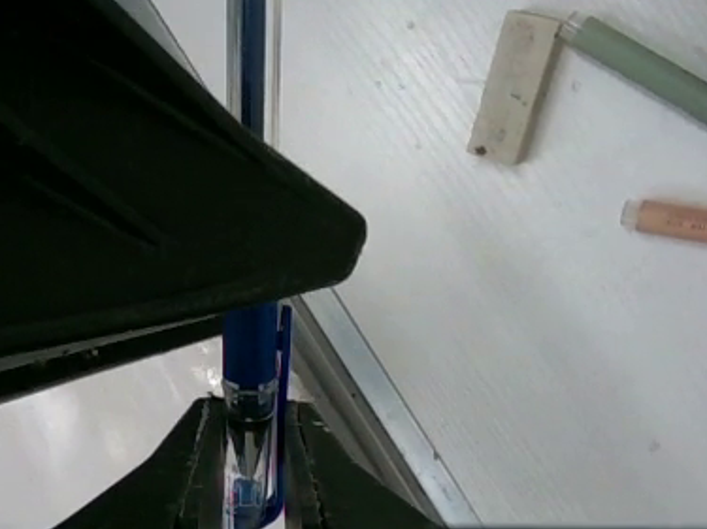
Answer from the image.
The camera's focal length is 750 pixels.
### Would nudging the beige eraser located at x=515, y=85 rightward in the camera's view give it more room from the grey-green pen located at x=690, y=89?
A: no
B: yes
A

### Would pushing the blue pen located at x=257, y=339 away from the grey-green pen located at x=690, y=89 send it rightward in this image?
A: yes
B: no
B

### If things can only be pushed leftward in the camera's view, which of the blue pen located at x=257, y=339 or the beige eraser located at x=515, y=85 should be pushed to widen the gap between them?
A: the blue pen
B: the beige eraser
A

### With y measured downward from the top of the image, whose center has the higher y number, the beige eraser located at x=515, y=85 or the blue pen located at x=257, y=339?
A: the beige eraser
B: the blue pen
B

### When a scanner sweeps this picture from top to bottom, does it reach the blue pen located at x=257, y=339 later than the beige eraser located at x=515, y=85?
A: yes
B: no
A

